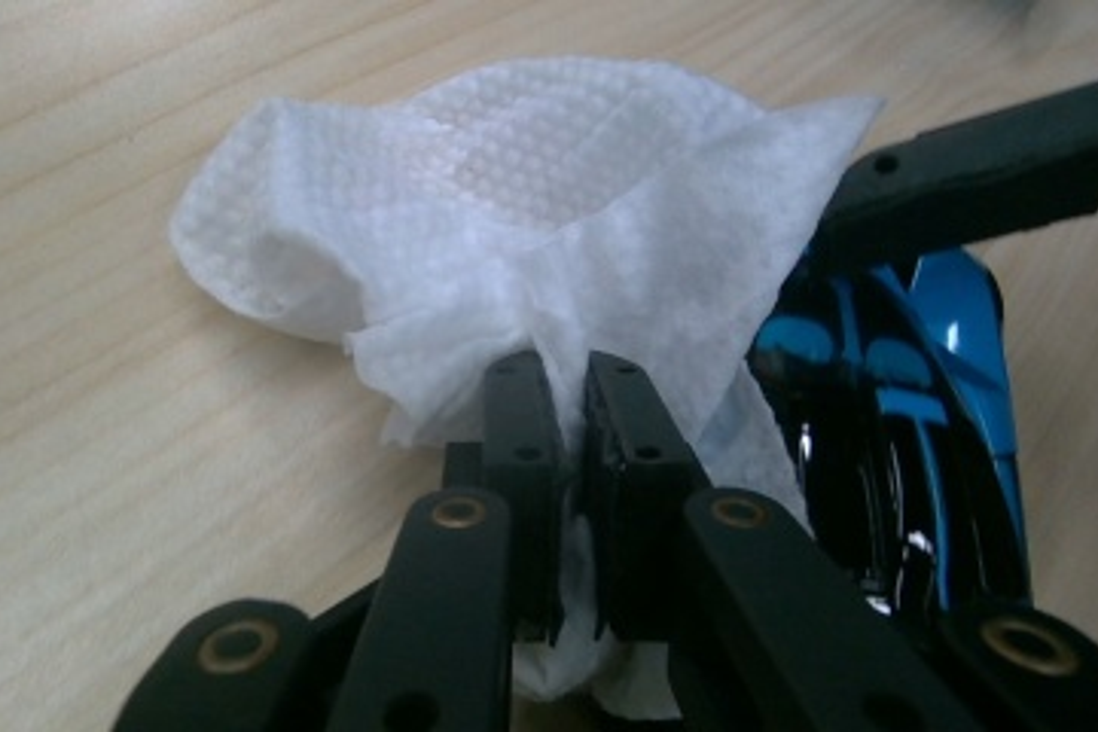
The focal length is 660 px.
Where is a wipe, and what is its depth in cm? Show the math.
Position in the image: (523, 215)
Edge pixels: (190, 188), (771, 296)
Size in the image = √((771 − 190)² + (296 − 188)²) = 591 px
Real size ≈ 8.4 cm
Depth = focal length × real size / size in the image = 660 × 8.4 / 591 = 9.4 cm
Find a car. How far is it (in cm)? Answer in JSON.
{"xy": [922, 443], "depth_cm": 9.2}
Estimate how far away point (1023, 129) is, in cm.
8.7
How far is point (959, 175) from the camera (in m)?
0.089
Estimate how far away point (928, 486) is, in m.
0.089
